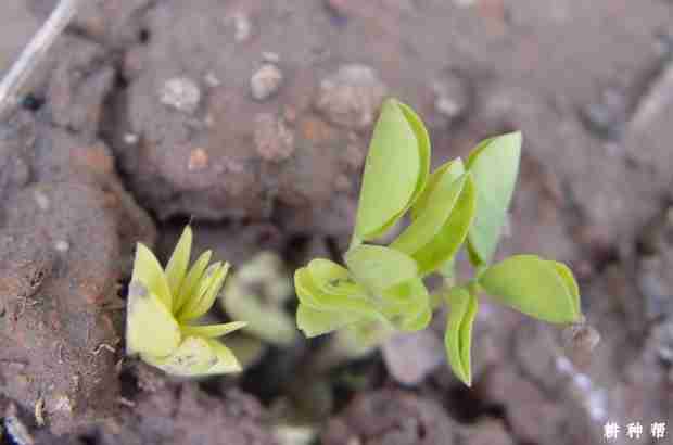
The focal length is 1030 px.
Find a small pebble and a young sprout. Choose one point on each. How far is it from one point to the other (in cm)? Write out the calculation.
Small pebble: at (351, 96), depth ≈ 13.6 cm
Young sprout: at (431, 244), depth ≈ 10.9 cm
Gap across the image ≈ 2.1 cm
Depth gap = 13.6 − 10.9 = 2.7 cm
Straight-line distance = √(gap across the image² + depth gap²) = √(2.1² + 2.7²) = 3.4 cm
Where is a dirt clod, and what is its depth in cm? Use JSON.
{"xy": [272, 138], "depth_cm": 13.1}
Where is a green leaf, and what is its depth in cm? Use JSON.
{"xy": [391, 170], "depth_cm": 10.5}
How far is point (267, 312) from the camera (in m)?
0.14
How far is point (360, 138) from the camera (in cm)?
13.7
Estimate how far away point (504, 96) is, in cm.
15.0
